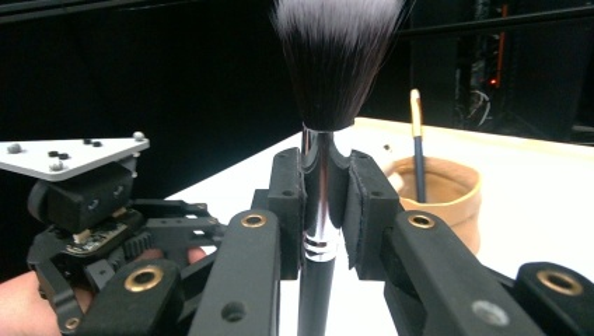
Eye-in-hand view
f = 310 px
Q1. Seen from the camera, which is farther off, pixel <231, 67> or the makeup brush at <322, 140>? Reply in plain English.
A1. When pixel <231, 67> and the makeup brush at <322, 140> are compared by camera distance, the farther is pixel <231, 67>.

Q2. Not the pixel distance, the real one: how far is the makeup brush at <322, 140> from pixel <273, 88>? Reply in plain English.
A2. The straight-line distance between the makeup brush at <322, 140> and pixel <273, 88> is 49.9 in.

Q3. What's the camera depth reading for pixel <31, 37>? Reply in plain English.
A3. Measured from the camera, pixel <31, 37> is 29.4 in away.

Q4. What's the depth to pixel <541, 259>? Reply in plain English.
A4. From the lens, pixel <541, 259> is about 9.0 in away.

